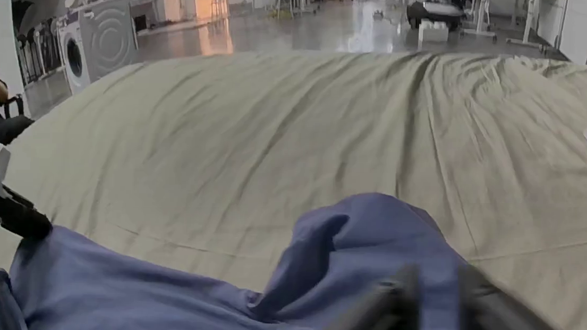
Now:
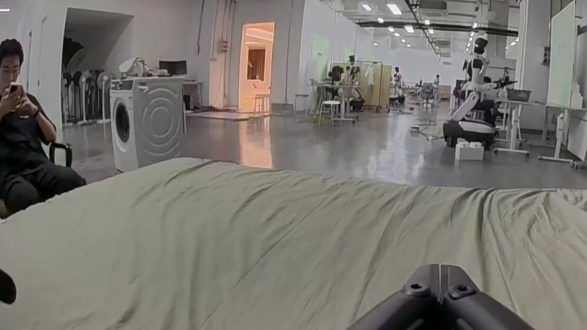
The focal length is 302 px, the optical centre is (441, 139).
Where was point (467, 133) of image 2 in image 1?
[432, 14]
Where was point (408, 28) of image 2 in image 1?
out of view
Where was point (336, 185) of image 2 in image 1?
[270, 58]
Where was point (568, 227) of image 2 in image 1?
[521, 90]
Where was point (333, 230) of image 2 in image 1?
[252, 98]
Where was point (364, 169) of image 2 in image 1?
[323, 56]
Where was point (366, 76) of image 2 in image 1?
out of view
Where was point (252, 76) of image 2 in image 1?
out of view
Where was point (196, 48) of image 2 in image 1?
out of view
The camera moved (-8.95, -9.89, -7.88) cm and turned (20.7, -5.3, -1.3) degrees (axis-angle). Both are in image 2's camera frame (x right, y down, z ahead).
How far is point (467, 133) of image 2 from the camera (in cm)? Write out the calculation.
Match in image 1: (432, 14)
Lens distortion: too large to triangulate
Estimated depth ≈ 394.7 cm
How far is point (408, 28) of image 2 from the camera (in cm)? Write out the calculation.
Match in image 1: out of view, so can't triangulate
Estimated depth ≈ 713.2 cm
